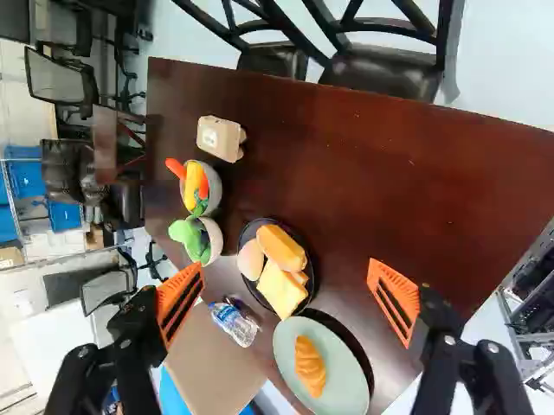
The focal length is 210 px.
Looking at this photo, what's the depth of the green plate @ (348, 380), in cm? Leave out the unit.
44.9

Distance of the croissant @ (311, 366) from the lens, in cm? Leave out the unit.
47.7

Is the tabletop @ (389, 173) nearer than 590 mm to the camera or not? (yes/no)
Yes.

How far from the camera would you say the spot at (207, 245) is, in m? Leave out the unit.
0.606

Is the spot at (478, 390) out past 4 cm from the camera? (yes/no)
Yes.

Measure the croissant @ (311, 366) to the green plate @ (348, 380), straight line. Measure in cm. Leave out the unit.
8.4

